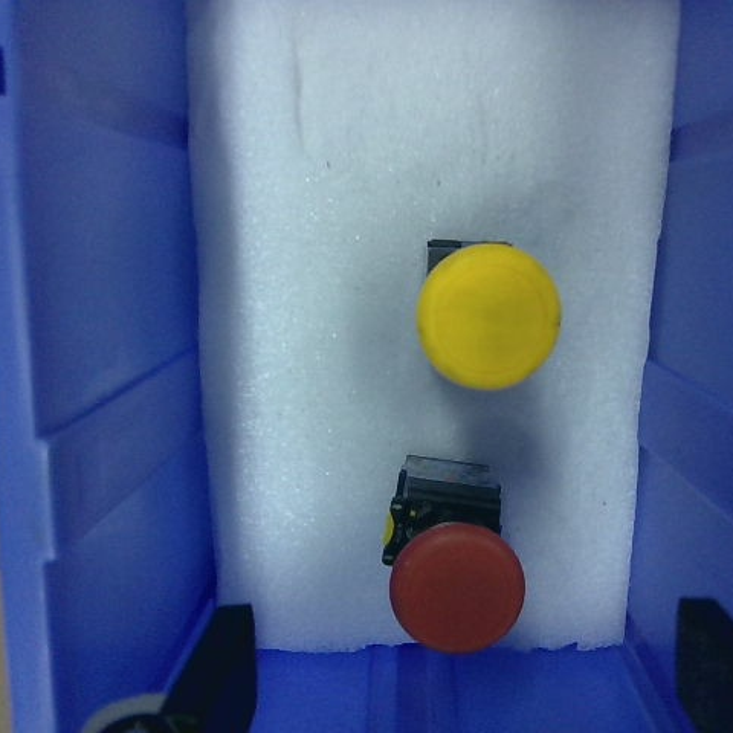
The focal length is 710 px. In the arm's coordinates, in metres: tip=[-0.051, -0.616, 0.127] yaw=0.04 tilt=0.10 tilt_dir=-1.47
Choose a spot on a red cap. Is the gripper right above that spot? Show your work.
Red cap: at (457, 576)
Going straight down, the gripper lands at: (452, 567)
Offset right in the picture ≈ 0.001 m
Offset up in the picture ≈ -0.002 m
Picture right, in the arm's axes = (cos(yaw), sin(yaw)) = (cos(0.04), sin(0.04)) = (0.999, 0.040)
Picture up, in the arm's axes = (-sin(yaw), cos(yaw)) = (-0.040, 0.999)
Move = offset right × picture right + offset up × picture up = 0.001 × (0.999, 0.040) + (-0.002) × (-0.040, 0.999) = (0.001, -0.002) m
New position = tip + move = (-0.051, -0.616) + (0.001, -0.002) = (-0.050, -0.618) m
Distance to move = √(0.001² + (-0.002)²) = 0.002 m
Lined up (within 0.02 m)? 0.002 < 0.02, so yes
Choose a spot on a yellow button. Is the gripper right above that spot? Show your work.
Yellow button: at (487, 304)
Going straight down, the gripper lands at: (452, 567)
Offset right in the picture ≈ 0.008 m
Offset up in the picture ≈ 0.070 m
Picture right, in the arm's axes = (cos(yaw), sin(yaw)) = (cos(0.04), sin(0.04)) = (0.999, 0.040)
Picture up, in the arm's axes = (-sin(yaw), cos(yaw)) = (-0.040, 0.999)
Move = offset right × picture right + offset up × picture up = 0.008 × (0.999, 0.040) + 0.070 × (-0.040, 0.999) = (0.005, 0.070) m
New position = tip + move = (-0.051, -0.616) + (0.005, 0.070) = (-0.046, -0.546) m
Distance to move = √(0.005² + 0.070²) = 0.070 m
Lined up (within 0.02 m)? 0.070 ≥ 0.02, so no
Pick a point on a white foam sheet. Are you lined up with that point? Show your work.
White foam sheet: at (362, 130)
Going straight down, the gripper lands at: (452, 567)
Offset right in the picture ≈ -0.025 m
Offset up in the picture ≈ 0.119 m
Picture right, in the arm's axes = (cos(yaw), sin(yaw)) = (cos(0.04), sin(0.04)) = (0.999, 0.040)
Picture up, in the arm's axes = (-sin(yaw), cos(yaw)) = (-0.040, 0.999)
Move = offset right × picture right + offset up × picture up = -0.025 × (0.999, 0.040) + 0.119 × (-0.040, 0.999) = (-0.030, 0.118) m
New position = tip + move = (-0.051, -0.616) + (-0.030, 0.118) = (-0.081, -0.498) m
Distance to move = √((-0.030)² + 0.118²) = 0.122 m
Lined up (within 0.02 m)? 0.122 ≥ 0.02, so no
